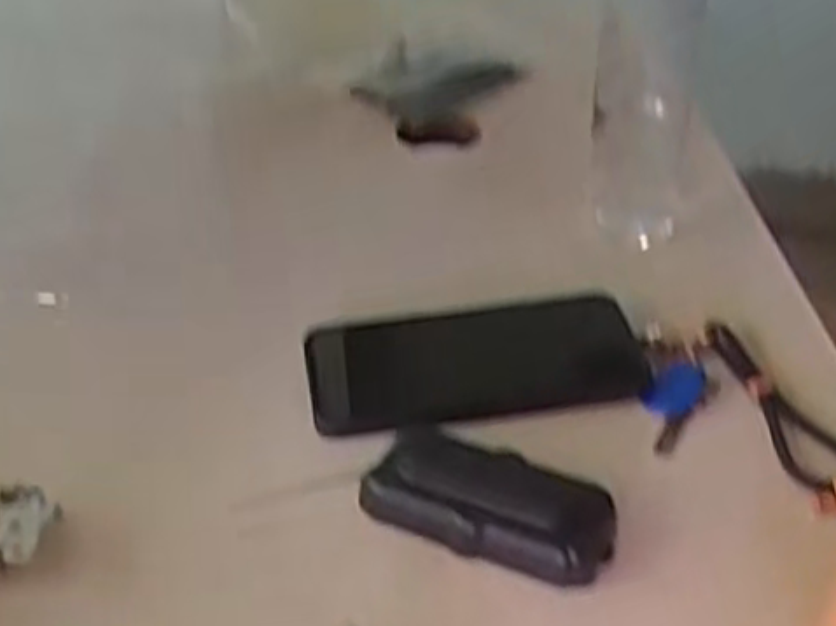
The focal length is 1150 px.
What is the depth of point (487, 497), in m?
0.483
